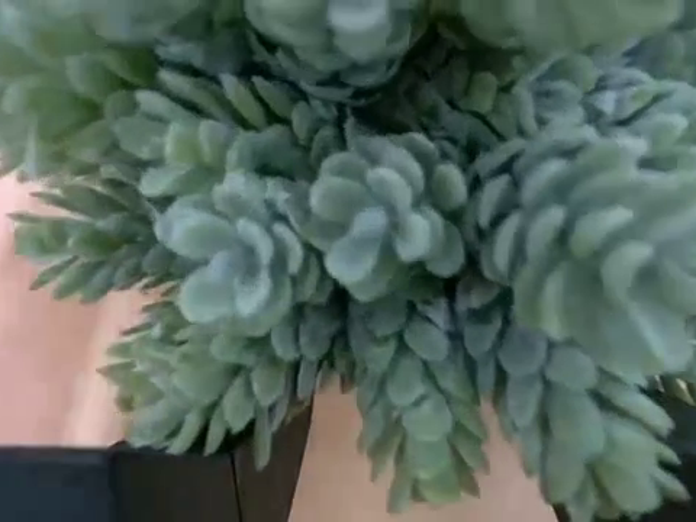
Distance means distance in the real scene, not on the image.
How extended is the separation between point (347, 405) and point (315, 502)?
0.096ft

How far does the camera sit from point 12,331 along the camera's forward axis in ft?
0.55

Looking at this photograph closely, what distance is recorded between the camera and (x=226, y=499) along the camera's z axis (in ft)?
0.19

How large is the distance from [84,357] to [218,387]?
0.381 feet

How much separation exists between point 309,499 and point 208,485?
9.9 cm

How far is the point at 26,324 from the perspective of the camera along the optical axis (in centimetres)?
16.8

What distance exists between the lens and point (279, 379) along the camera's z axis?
71 millimetres

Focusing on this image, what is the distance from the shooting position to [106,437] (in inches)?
5.79

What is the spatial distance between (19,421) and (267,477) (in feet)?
0.40

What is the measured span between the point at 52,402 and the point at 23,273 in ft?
0.18

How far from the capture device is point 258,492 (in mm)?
68

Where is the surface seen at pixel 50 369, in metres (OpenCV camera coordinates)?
(-0.099, 0.036, 0.159)

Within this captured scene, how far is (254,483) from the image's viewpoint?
0.07 m

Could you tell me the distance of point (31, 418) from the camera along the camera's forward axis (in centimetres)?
15.1

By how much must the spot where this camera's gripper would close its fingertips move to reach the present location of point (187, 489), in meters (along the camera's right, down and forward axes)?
(-0.030, 0.003, -0.063)

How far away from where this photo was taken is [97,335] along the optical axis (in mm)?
165

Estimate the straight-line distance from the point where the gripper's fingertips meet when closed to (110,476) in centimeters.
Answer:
8.0

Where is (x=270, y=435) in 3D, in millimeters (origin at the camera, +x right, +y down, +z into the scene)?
(-12, 27, 72)

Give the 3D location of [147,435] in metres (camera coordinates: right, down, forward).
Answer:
(-0.026, 0.023, 0.061)

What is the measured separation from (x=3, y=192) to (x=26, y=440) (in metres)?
0.11
